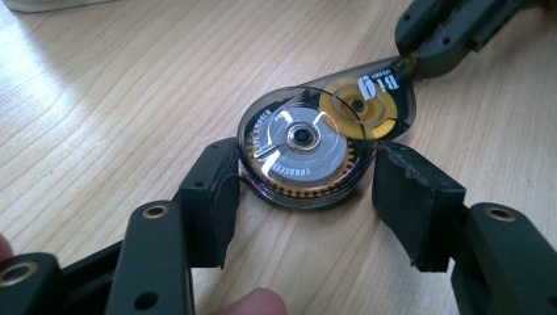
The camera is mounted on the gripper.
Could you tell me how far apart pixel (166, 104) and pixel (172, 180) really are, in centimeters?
Close to 3.9 cm.

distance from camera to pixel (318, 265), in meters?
About 0.096 m from the camera.

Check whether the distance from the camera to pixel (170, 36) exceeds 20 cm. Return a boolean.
false

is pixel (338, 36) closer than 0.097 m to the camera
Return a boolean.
false

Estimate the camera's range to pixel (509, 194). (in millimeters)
It's 111 mm away.

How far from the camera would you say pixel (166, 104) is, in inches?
Somewhere near 5.0 in.

